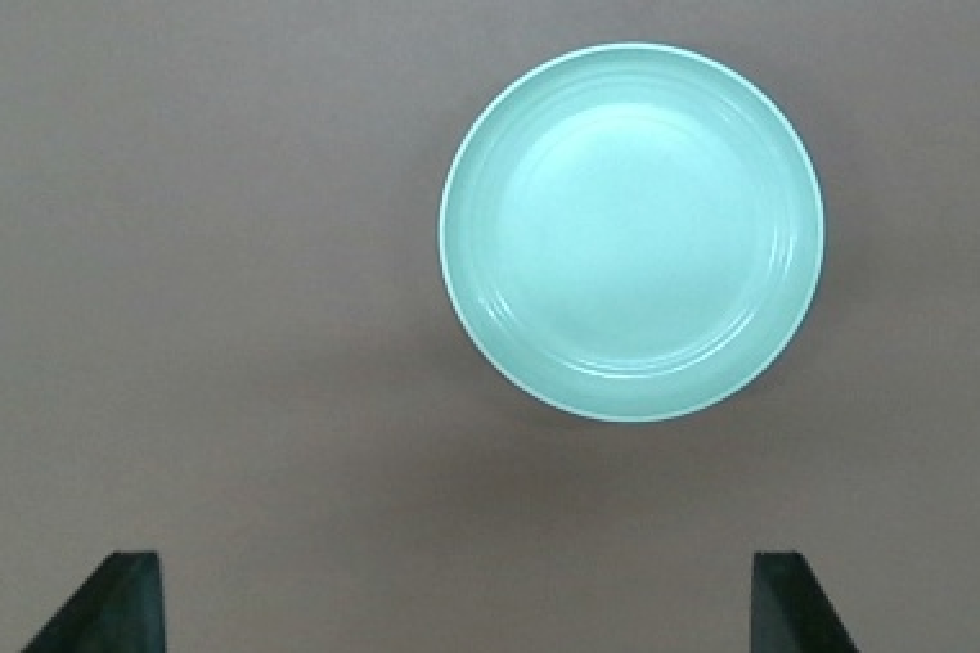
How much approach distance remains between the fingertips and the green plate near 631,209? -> 37.2 cm.
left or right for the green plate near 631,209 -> Right.
